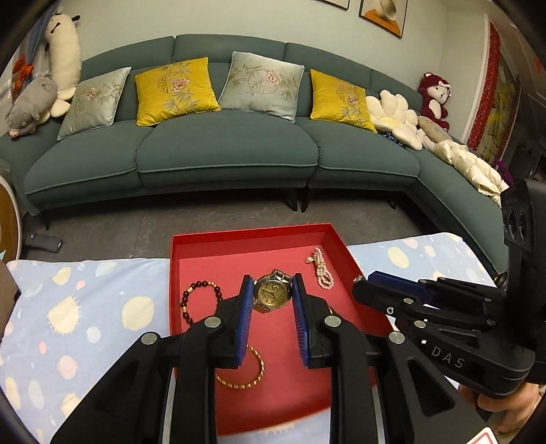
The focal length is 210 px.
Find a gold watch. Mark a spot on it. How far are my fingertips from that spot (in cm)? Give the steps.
Where the fingertips would meet: at (273, 284), depth ≈ 13.1 cm
Gold watch: at (272, 295), depth ≈ 11.9 cm
Forward = object depth - fingertip depth = 11.9 - 13.1 = -1.2 cm
Right of the fingertips ≈ -0.1 cm
Down from the fingertips ≈ 0.3 cm
Total distance = √(forward² + right² + down²) = √((-1.2)² + (-0.1)² + 0.3²) = 1.2 cm
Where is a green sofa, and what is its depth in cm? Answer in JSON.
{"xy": [225, 150], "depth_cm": 69.3}
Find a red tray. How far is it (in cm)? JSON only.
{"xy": [252, 239], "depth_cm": 30.3}
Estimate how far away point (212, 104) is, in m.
0.889
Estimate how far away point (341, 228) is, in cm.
101.9
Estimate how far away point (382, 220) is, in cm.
113.1
